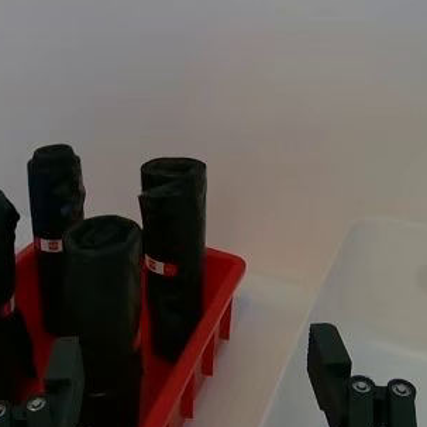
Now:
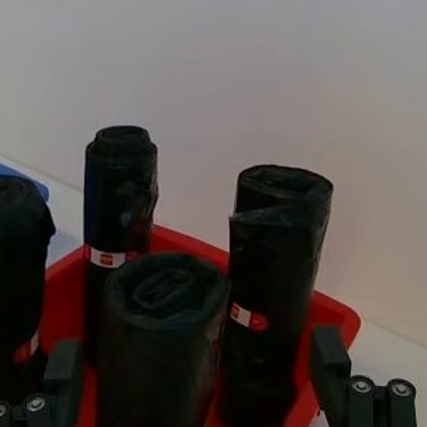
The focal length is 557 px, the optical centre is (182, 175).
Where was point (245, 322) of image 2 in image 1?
[161, 271]
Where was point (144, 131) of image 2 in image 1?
[69, 147]
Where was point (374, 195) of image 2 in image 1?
[248, 175]
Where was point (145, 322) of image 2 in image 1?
[92, 252]
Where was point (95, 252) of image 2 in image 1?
[44, 242]
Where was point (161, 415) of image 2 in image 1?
[109, 314]
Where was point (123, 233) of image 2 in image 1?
[64, 222]
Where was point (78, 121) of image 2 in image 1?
[7, 152]
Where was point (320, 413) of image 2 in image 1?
[229, 339]
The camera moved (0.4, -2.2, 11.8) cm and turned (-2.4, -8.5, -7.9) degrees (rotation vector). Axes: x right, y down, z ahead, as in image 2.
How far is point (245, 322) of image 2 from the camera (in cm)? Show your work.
In image 1: (161, 271)
Lens distortion: small
Without the rotation = (161, 271) rotated by (2.4, 8.5, 7.9) degrees = (232, 249)
Shift in y = 249 - 322 = -73 px
Pixels from centre = 249 - 175 = 74 px
Depth = (focal length · move down - pixels from centre · move ahead) / shift = (557 · (-2.2) - 74 · 11.8) / (-73) = (-1225.4 - 873.2) / (-73) = -2098.6 / (-73) = 28.7 cm
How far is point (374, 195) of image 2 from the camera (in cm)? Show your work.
In image 1: (248, 175)
Lens distortion: small
Without the rotation = (248, 175) rotated by (2.4, 8.5, 7.9) degrees = (335, 167)
Shift in x = 335 - 374 = -39 px
Pixels from centre = 335 - 182 = 153 px
Depth = (focal length · move right - pixels from centre · move ahead) / shift = (557 · 0.4 - 153 · 11.8) / (-39) = (222.8 - 1805.4) / (-39) = -1582.6 / (-39) = 40.6 cm
